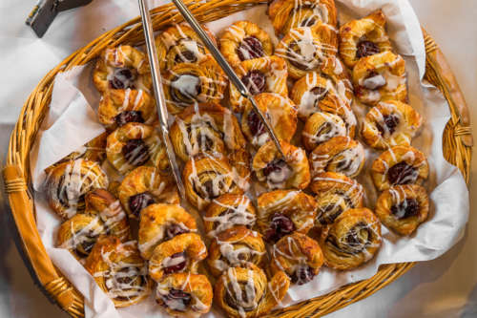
- the golden brown crust seen at (205, 131) span: 6.9 cm
- the basket handle seen at (449, 88) end-to-end length: 13.4 cm
- required jaw opening for the dark berry topping seen at (402, 174): 3.1 cm
- the golden brown crust seen at (205, 131) range from camera: 76.6 cm
